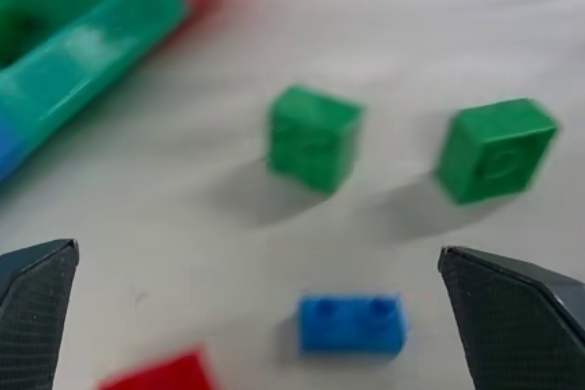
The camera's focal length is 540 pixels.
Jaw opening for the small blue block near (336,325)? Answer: approx. 0.7 inches
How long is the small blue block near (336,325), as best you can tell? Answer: approx. 1.2 inches
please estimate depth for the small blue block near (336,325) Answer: approx. 6.4 inches
